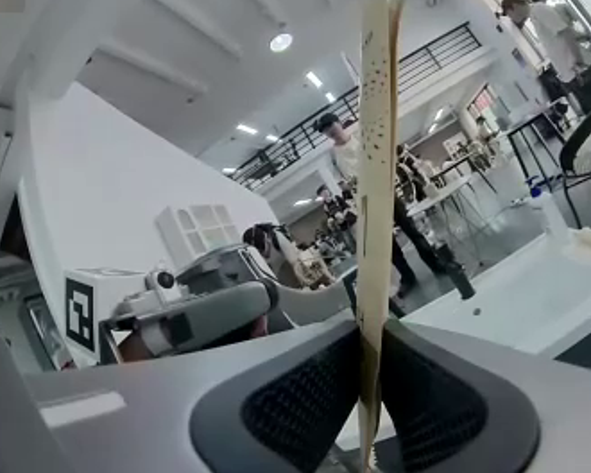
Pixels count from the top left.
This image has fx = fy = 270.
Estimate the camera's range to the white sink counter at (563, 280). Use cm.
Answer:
40.8
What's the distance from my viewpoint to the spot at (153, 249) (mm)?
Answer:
2844
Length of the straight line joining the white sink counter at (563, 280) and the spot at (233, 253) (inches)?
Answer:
60.4
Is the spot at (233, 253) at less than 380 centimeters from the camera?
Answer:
Yes
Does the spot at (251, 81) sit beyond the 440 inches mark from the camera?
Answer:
No
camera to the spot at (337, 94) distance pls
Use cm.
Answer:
641.0
